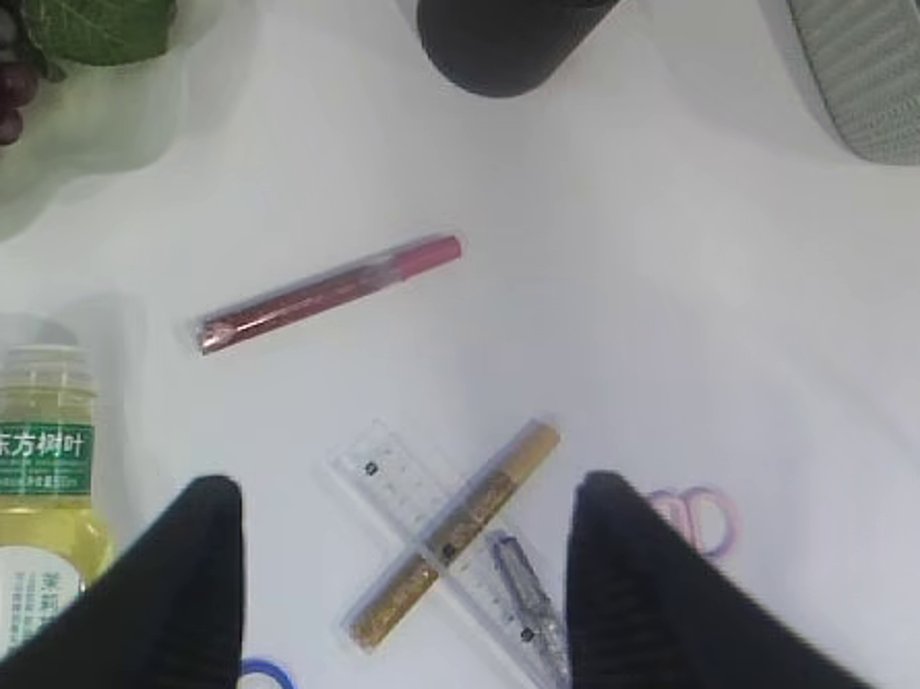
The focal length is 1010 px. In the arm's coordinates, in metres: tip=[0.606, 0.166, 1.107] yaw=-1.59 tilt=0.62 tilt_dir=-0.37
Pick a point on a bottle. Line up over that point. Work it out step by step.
Bottle: at (32, 543)
Where the gripper would land: (211, 508)
Gap right in the image ≈ -0.067 m
Gap up in the image ≈ -0.011 m
Image right, in the arm's axes = (cos(yaw), sin(yaw)) = (cos(-1.59), sin(-1.59)) = (-0.019, -1.000)
Image up, in the arm's axes = (-sin(yaw), cos(yaw)) = (1.000, -0.019)
Move = gap right * image right + gap up * image up = -0.067 * (-0.019, -1.000) + (-0.011) * (1.000, -0.019) = (-0.010, 0.067) m
Goal = tip + move = (0.606, 0.166) + (-0.010, 0.067) = (0.596, 0.233) m
Length of the move = sqrt((-0.010)^2 + 0.067^2) = 0.068 m
Lined up before the move (within 0.02 m)? 0.068 >= 0.02, so no
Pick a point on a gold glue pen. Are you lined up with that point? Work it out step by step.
Gold glue pen: at (482, 497)
Where the gripper would land: (211, 508)
Gap right in the image ≈ 0.121 m
Gap up in the image ≈ 0.005 m
Image right, in the arm's axes = (cos(yaw), sin(yaw)) = (cos(-1.59), sin(-1.59)) = (-0.019, -1.000)
Image up, in the arm's axes = (-sin(yaw), cos(yaw)) = (1.000, -0.019)
Move = gap right * image right + gap up * image up = 0.121 * (-0.019, -1.000) + 0.005 * (1.000, -0.019) = (0.003, -0.121) m
Goal = tip + move = (0.606, 0.166) + (0.003, -0.121) = (0.609, 0.045) m
Length of the move = sqrt(0.003^2 + (-0.121)^2) = 0.121 m
Lined up (within 0.02 m)? 0.121 >= 0.02, so no
